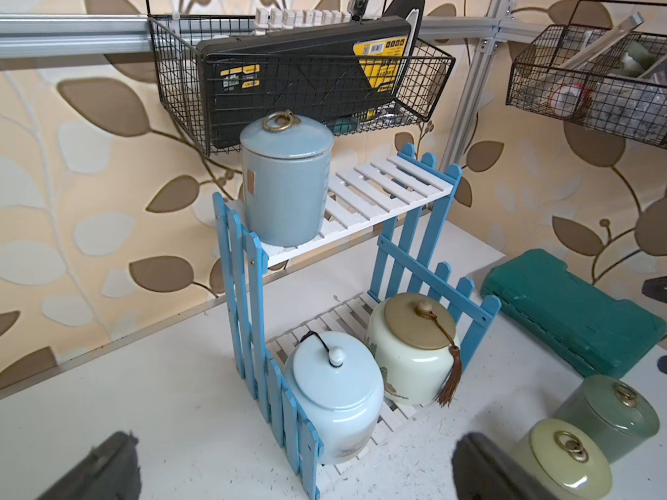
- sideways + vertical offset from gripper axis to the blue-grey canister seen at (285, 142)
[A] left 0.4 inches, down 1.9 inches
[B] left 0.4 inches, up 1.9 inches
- B
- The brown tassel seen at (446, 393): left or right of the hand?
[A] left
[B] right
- B
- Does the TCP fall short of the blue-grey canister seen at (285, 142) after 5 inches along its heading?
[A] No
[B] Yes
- B
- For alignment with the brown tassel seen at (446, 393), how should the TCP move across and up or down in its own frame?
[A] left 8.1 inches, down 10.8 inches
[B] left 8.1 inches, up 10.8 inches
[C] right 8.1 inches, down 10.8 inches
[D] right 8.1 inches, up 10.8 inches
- C
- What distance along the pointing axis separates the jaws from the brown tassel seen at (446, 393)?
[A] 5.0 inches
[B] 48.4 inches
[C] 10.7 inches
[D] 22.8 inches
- C
